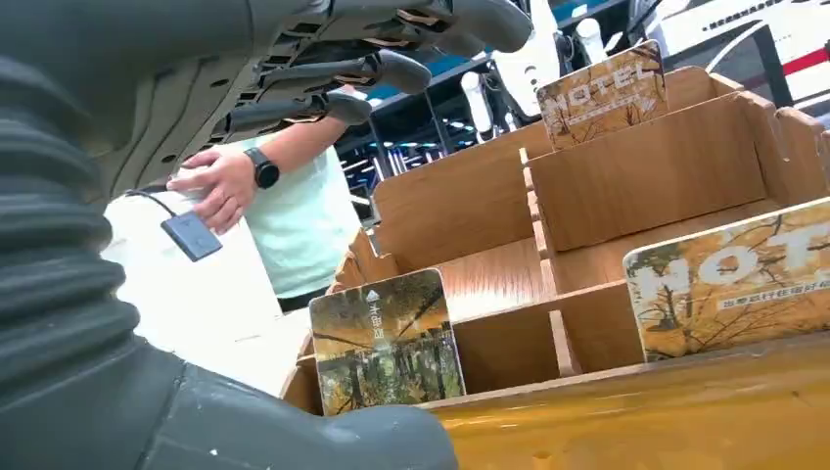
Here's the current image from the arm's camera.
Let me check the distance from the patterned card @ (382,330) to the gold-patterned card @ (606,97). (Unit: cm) About 14.4 cm.
